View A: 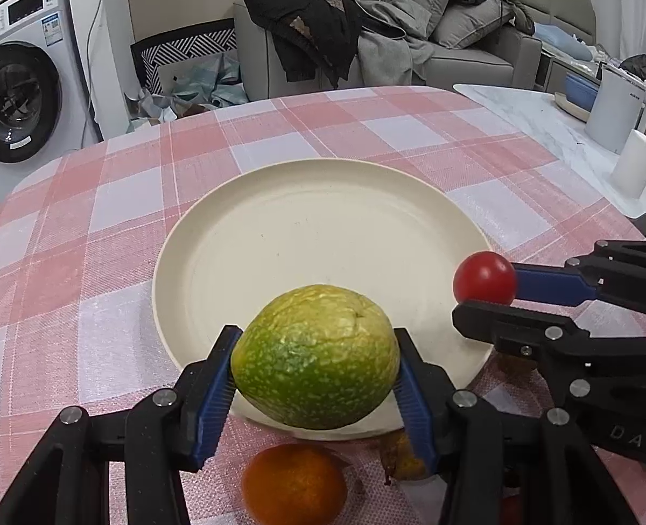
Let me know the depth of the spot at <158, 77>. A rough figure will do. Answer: approximately 135 centimeters
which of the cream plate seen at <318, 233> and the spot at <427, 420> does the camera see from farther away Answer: the cream plate seen at <318, 233>
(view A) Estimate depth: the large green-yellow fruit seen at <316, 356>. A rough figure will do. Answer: approximately 8 centimeters
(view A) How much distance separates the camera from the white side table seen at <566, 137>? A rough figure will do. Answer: approximately 63 centimeters
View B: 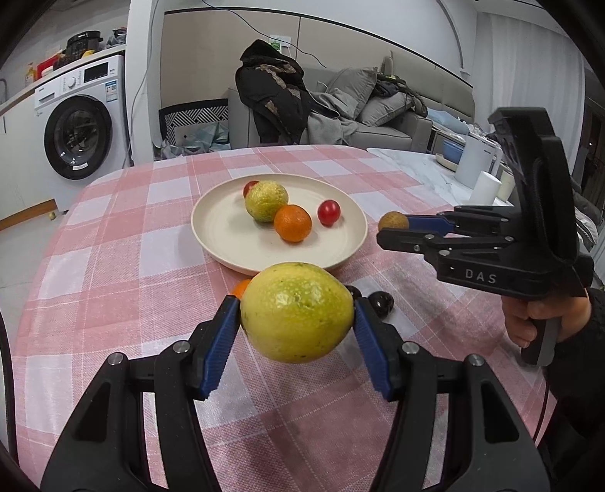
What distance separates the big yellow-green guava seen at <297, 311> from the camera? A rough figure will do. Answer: approximately 9 centimeters
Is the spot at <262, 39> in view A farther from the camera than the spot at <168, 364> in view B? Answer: yes
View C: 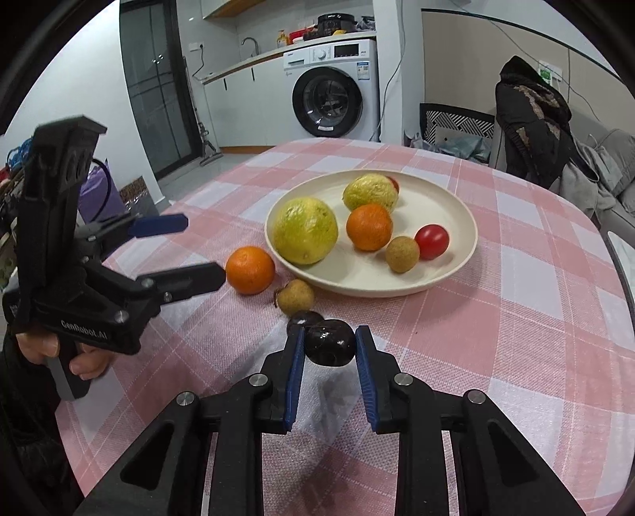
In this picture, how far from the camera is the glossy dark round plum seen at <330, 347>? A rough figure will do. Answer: approximately 11 centimeters
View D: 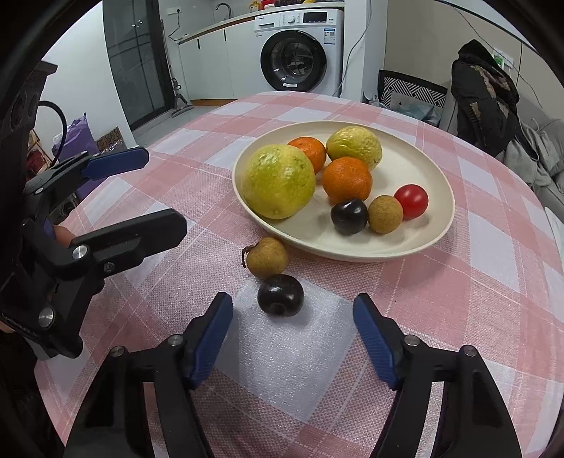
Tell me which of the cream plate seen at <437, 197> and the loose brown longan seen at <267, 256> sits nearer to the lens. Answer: the loose brown longan
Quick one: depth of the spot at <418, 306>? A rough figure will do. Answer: approximately 12 centimeters
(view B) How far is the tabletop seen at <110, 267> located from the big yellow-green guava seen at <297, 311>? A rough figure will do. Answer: approximately 23 centimeters
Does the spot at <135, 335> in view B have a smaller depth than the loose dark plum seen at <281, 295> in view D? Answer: no
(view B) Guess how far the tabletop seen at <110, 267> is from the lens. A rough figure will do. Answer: approximately 19 centimeters
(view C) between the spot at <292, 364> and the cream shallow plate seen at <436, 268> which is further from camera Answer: the cream shallow plate seen at <436, 268>
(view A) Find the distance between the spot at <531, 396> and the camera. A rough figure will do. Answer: approximately 15 centimeters
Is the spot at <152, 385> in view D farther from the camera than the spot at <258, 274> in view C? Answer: no
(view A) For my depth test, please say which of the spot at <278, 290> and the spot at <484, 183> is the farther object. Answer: the spot at <484, 183>
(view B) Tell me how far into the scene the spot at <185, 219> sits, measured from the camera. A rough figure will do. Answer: approximately 27 centimeters
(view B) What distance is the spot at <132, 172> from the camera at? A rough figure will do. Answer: approximately 37 centimeters
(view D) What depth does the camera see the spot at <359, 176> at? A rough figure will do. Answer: approximately 15 centimeters
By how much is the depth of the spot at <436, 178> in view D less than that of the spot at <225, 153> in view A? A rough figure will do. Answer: 13 centimeters
